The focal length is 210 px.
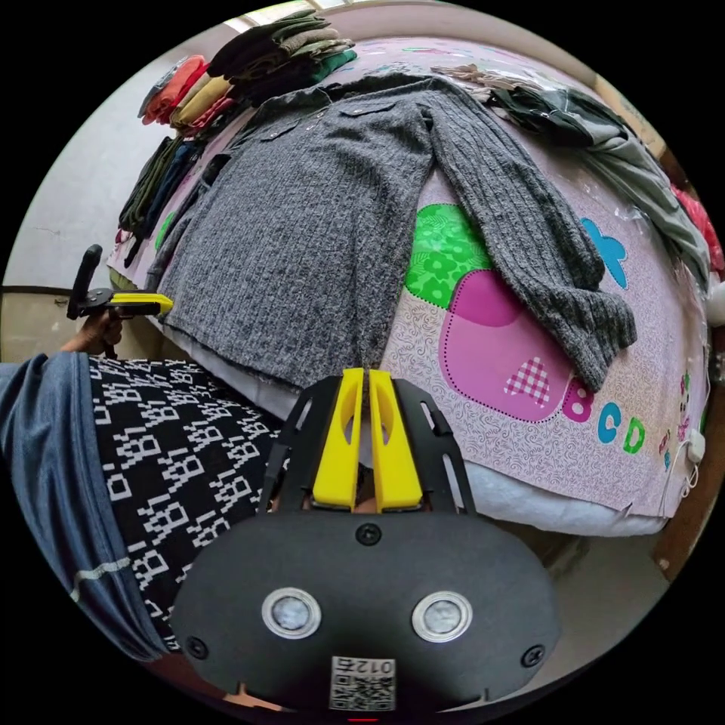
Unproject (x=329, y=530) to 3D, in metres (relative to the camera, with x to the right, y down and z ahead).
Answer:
(-0.009, 0.040, 0.045)

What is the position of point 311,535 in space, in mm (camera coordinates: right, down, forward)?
(-14, 41, 43)

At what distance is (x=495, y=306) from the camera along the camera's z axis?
0.13 metres

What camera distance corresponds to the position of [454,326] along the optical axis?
132mm

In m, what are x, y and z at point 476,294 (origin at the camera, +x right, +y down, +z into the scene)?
(0.075, -0.052, 0.128)

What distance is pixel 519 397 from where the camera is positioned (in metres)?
0.12

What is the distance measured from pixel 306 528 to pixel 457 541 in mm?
39

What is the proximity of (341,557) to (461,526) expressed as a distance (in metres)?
0.03

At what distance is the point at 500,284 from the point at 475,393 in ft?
0.26

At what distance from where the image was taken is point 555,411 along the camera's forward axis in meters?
0.11

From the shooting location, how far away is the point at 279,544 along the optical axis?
0.131 feet

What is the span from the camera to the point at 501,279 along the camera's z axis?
0.407 ft

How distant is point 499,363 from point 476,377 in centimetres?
1.8

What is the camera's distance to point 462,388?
0.423 feet

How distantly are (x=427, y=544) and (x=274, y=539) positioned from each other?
3.8 cm

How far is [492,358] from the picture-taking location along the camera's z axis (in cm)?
12.3

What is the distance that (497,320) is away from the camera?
0.409 feet
